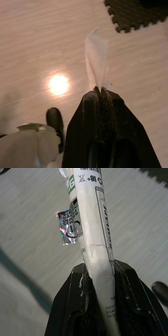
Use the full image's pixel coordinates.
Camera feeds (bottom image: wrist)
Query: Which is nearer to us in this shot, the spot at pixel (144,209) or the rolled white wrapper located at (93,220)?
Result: The rolled white wrapper located at (93,220)
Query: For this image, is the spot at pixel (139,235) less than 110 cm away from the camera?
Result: Yes
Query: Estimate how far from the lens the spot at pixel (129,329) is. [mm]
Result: 61 mm
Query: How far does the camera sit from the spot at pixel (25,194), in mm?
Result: 898 mm
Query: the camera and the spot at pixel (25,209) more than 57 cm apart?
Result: Yes
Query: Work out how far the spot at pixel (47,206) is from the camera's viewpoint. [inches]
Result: 33.8 in
